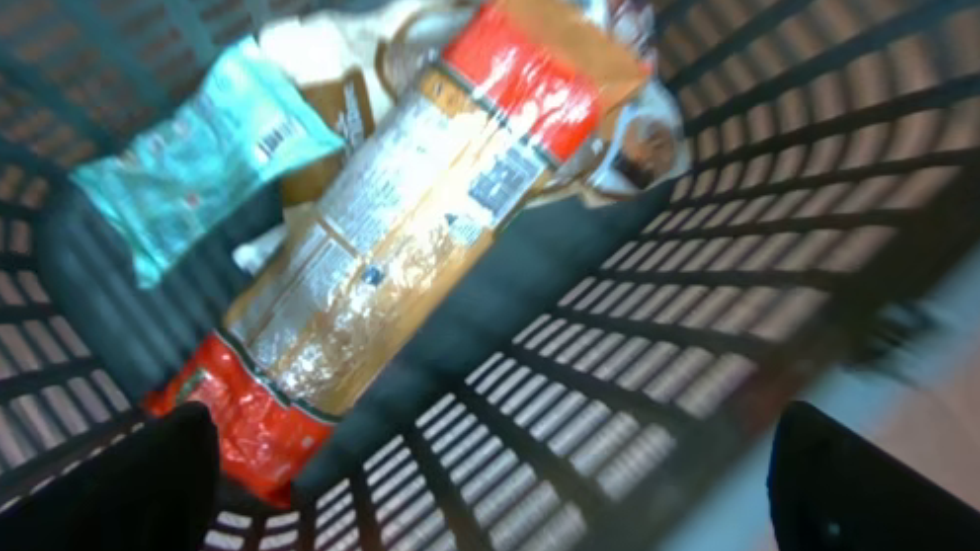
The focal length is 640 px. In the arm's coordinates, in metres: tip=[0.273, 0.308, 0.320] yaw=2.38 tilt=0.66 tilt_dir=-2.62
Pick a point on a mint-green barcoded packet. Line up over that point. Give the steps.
Mint-green barcoded packet: pixel (245, 133)
Spot straight below the gripper: (377, 354)
Offset right in the image: about -0.075 m
Offset up in the image: about 0.118 m
Image right, in the arm's axes = (cos(yaw), sin(yaw)) = (cos(2.38), sin(2.38)) = (-0.724, 0.690)
Image up, in the arm's axes = (-sin(yaw), cos(yaw)) = (-0.690, -0.724)
Move = offset right * image right + offset up * image up = -0.075 * (-0.724, 0.690) + 0.118 * (-0.690, -0.724) = (-0.027, -0.137) m
New position = tip + move = (0.273, 0.308) + (-0.027, -0.137) = (0.246, 0.171) m
Length of the move = sqrt((-0.027)^2 + (-0.137)^2) = 0.140 m
Already lined up (within 0.02 m)? 0.140 >= 0.02, so no
